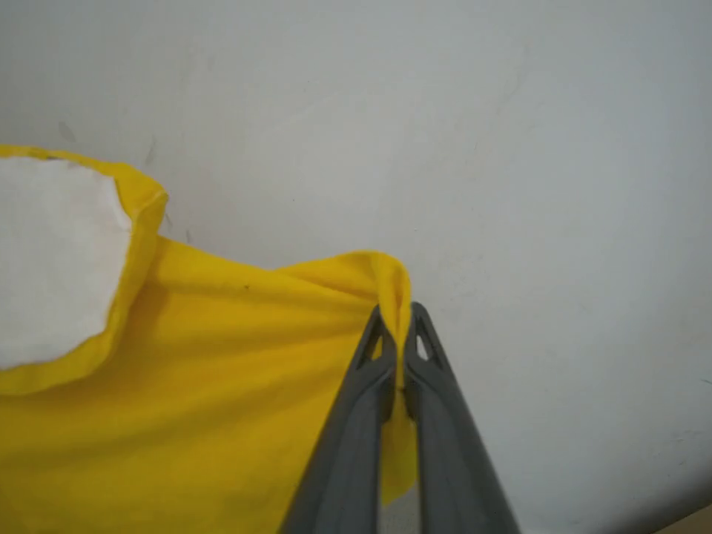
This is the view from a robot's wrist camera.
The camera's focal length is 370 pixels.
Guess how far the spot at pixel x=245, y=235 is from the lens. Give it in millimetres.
330 millimeters or so.
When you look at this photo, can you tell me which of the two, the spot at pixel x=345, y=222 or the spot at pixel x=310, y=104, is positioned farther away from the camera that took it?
Farther: the spot at pixel x=345, y=222
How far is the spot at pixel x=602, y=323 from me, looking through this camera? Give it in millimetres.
Roughly 357 millimeters from the viewpoint.
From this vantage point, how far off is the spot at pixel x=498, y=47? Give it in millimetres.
It's roughly 230 millimeters from the lens.
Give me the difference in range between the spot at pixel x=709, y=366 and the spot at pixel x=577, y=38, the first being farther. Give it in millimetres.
Around 163 millimeters deeper.
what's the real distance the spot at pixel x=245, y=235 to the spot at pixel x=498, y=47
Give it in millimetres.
About 244 millimeters, straight-line.
